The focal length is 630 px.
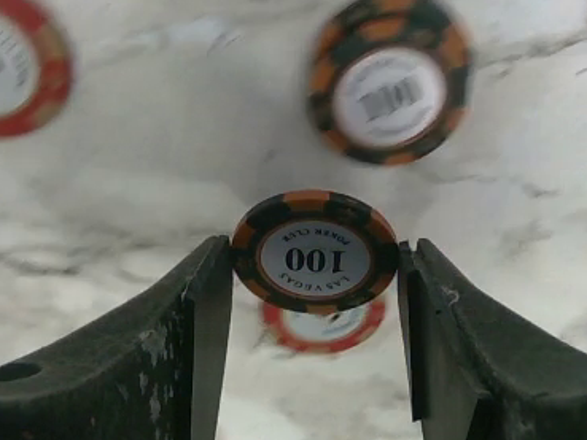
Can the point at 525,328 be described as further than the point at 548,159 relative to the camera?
No

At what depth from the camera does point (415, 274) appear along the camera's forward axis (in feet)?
0.400

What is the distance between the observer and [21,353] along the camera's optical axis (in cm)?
20.6

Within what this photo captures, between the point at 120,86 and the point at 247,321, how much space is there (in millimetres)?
88

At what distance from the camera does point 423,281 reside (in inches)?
4.49

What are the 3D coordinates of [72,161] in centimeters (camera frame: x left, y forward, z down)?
(5.6, 16.3, -1.5)

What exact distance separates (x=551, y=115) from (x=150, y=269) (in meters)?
0.122

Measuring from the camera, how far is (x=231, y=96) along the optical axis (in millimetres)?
154

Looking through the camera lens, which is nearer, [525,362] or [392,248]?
[525,362]

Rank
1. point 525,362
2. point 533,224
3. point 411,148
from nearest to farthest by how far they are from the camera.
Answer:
1. point 525,362
2. point 411,148
3. point 533,224

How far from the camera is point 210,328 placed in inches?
4.60

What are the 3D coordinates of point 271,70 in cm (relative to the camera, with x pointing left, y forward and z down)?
(0.5, 15.0, -3.6)

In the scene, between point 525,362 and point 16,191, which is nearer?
point 525,362

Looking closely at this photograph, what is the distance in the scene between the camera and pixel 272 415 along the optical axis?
0.777ft

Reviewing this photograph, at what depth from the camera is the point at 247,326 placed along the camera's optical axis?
205 millimetres

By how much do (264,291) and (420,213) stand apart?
55 millimetres

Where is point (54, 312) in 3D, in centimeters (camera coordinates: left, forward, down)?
(7.1, 19.6, 2.7)

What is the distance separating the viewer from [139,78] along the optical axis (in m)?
0.150

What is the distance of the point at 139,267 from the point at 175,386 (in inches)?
3.87

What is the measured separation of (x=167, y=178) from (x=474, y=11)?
0.293 feet

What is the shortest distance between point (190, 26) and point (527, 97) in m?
0.088

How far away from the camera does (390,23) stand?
0.144 m

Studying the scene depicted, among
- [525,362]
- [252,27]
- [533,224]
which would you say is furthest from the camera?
[533,224]
